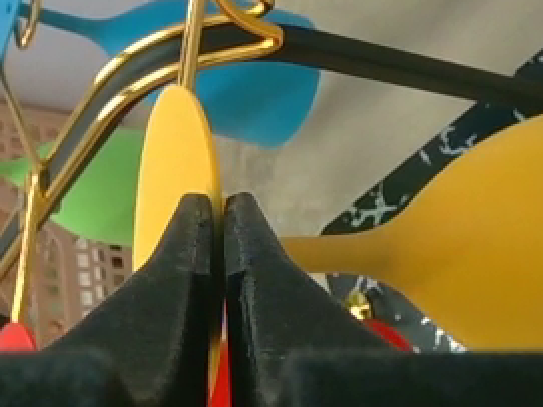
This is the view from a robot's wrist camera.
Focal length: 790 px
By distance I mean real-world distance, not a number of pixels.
Input: Please determine how far apart point column 177, row 189 and point column 519, row 297 are.
Output: They're about 3.1 inches apart.
Input: distance camera point column 91, row 101
Output: Close to 10.8 inches.
Input: Along the viewing direction, how far away is point column 177, row 189?
Output: Depth: 6.8 inches.
Input: Along the viewing direction, how far away is point column 331, row 159?
Output: I'd estimate 23.9 inches.
Input: Tell me the distance from the viewpoint to point column 75, row 207.
Output: It's about 20.1 inches away.
Input: Which is more close to camera, point column 69, row 95 or point column 539, row 289?
Output: Point column 539, row 289 sits closer.
Input: How far from point column 69, row 95 is point column 331, row 159?
Output: Somewhere around 15.0 inches.
Input: Please compute the straight-line distance between point column 91, row 101 and point column 75, row 207.
Output: The distance is about 9.7 inches.
